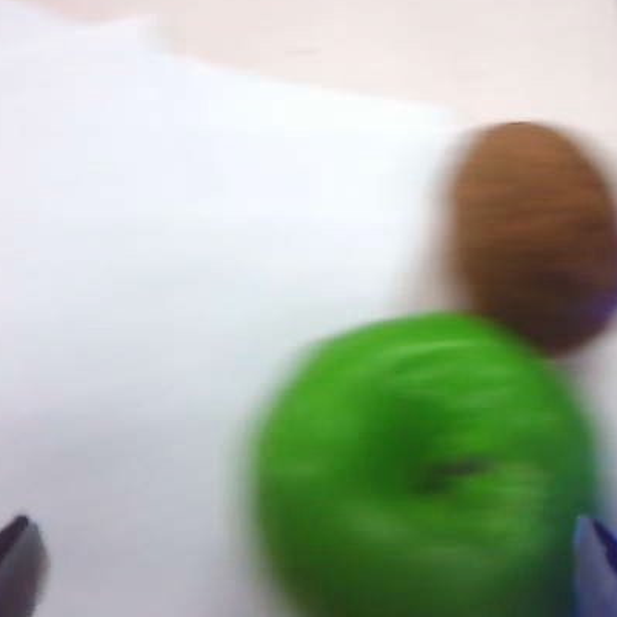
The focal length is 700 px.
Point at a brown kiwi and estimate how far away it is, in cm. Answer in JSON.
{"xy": [537, 246], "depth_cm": 16.7}
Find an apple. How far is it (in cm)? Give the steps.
Position in the image: (425, 454)
Edge pixels: (251, 464), (593, 464)
Span in pixels = 593 - 251 = 342 px
True span ~ 6.6 cm
Distance = focal length * true span / span in pixels = 700 * 6.6 / 342 = 13.5 cm
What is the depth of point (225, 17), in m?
0.29
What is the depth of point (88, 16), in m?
0.30
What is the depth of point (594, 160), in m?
0.19
